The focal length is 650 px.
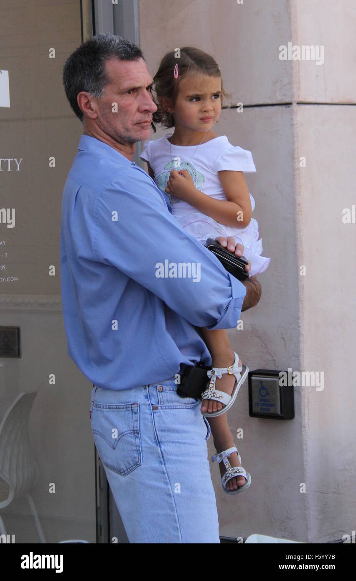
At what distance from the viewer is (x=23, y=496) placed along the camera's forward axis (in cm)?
304

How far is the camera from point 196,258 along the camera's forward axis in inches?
72.4

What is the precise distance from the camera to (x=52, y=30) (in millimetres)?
3096

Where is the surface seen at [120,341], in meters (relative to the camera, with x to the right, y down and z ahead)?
(-0.17, 0.15, 1.91)

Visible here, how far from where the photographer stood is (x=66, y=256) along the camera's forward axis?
6.93ft

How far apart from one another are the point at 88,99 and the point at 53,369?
1550 mm

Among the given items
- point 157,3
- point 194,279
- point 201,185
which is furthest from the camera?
point 157,3

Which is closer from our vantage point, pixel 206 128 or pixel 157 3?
pixel 206 128

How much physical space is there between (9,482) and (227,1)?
2.60 m

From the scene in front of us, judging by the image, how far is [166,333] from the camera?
1878mm

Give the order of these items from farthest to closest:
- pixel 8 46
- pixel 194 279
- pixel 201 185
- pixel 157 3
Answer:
pixel 157 3 → pixel 8 46 → pixel 201 185 → pixel 194 279

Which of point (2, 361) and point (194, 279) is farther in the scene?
point (2, 361)

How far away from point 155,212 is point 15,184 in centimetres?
134

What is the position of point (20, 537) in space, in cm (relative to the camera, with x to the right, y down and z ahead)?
(-74, 116, 302)

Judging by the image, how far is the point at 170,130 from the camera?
3.43 meters

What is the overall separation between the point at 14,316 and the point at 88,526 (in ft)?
3.87

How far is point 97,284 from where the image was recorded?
1.90 m

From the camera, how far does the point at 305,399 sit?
11.0 feet

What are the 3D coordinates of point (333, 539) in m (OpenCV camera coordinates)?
(0.82, 1.32, 3.42)

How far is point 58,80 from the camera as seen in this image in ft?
10.2

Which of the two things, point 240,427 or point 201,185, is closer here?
point 201,185

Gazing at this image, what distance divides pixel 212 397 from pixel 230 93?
193cm
